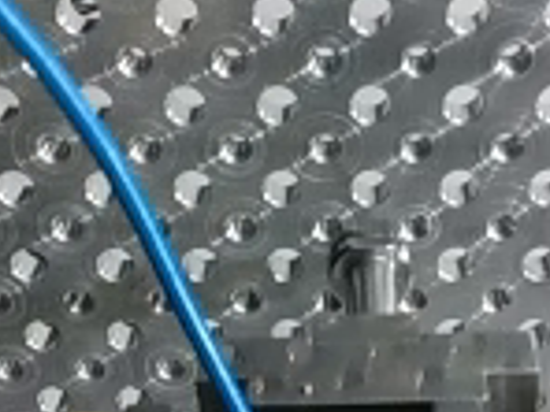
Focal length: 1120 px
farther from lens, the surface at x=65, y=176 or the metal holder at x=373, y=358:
The surface at x=65, y=176.
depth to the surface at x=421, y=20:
9.1 inches.
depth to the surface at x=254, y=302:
10.5 inches.
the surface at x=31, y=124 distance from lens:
9.8 inches.
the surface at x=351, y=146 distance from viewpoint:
9.7 inches.
